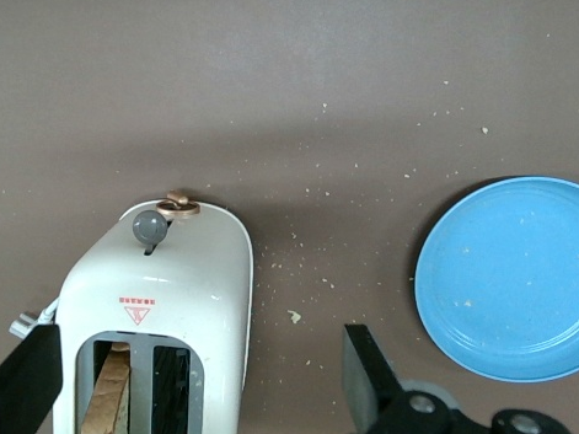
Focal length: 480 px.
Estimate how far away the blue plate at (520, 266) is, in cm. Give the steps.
Actual size ≈ 19.5 cm
Opposite edges: (519, 178), (519, 381)
Size in the image = 381 − 178 = 203 px
Distance = focal length × actual size / size in the image = 480 × 19.5 / 203 = 46.1 cm
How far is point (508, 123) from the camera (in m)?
0.43
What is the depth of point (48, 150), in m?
0.47
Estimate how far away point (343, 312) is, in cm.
47.3
